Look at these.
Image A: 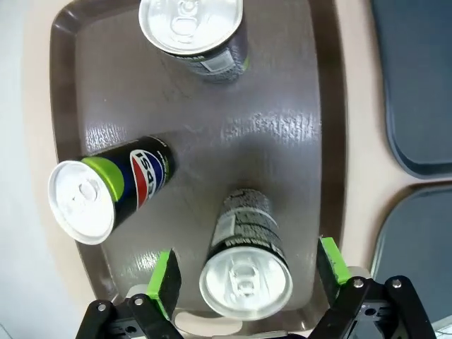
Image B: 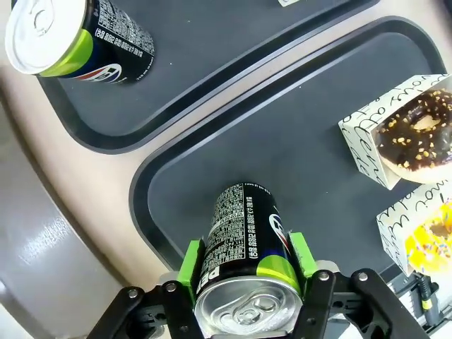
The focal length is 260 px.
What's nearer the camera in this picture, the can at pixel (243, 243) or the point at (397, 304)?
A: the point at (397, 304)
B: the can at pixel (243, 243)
A
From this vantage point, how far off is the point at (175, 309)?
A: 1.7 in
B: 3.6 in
B
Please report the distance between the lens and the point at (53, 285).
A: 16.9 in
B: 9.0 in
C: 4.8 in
B
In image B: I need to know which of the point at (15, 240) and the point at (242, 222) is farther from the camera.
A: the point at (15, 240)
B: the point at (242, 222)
A
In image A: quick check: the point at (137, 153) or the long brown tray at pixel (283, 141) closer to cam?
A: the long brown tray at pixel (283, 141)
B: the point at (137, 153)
B
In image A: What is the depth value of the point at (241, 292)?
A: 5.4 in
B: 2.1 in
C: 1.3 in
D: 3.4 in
A
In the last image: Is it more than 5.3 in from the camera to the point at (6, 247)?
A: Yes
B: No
A
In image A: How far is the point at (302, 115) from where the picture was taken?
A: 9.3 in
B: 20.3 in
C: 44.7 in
A
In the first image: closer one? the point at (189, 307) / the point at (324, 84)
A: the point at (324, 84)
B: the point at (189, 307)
A
